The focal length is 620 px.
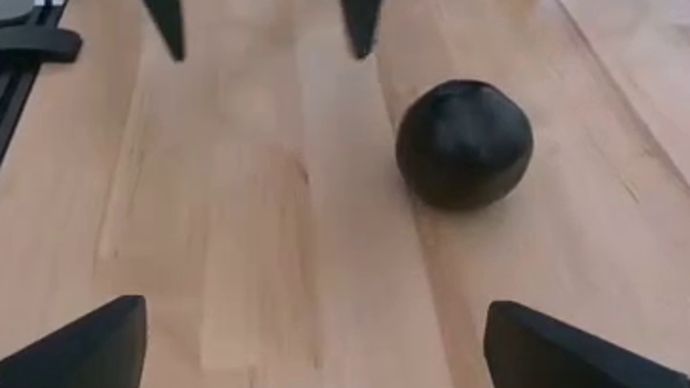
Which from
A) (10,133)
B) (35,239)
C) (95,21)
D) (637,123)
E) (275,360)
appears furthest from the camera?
(95,21)

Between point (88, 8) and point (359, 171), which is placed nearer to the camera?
point (359, 171)

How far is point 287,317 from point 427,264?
0.066 meters

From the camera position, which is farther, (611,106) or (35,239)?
(611,106)

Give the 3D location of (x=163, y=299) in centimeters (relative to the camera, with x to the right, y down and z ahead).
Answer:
(-7.3, 4.2, 23.9)

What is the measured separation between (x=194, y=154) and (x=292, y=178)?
0.052 meters

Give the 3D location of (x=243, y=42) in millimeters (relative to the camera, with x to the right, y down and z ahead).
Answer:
(-63, -93, 377)

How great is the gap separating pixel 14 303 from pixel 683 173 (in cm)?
31.7

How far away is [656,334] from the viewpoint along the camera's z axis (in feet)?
0.832

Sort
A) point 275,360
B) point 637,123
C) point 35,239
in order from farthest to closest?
point 637,123
point 35,239
point 275,360

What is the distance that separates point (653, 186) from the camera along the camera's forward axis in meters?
0.317

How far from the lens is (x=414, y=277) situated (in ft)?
0.855

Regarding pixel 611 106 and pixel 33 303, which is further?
pixel 611 106

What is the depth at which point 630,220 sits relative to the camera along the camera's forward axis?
0.977 feet

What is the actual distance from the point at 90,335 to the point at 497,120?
8.45 inches

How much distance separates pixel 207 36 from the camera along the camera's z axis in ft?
1.243

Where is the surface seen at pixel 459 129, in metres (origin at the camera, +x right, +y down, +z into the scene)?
(0.046, -0.026, 0.264)

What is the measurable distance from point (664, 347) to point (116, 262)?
22.0 cm

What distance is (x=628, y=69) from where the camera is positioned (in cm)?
39.1

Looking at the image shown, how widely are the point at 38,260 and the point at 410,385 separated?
0.523 feet

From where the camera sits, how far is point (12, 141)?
0.969 feet

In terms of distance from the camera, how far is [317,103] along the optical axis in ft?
1.112

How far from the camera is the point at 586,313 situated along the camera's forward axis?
257 mm
